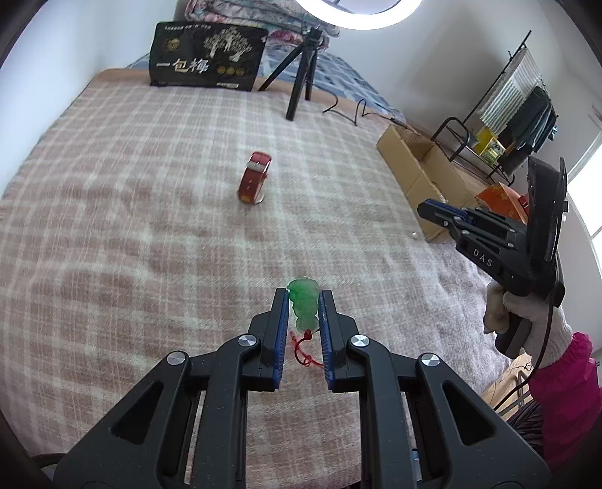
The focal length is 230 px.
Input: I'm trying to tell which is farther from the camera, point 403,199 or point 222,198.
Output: point 403,199
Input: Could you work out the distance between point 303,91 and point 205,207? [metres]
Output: 0.451 m
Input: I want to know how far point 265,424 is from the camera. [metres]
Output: 0.144 m
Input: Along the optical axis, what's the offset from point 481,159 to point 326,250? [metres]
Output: -1.457 m
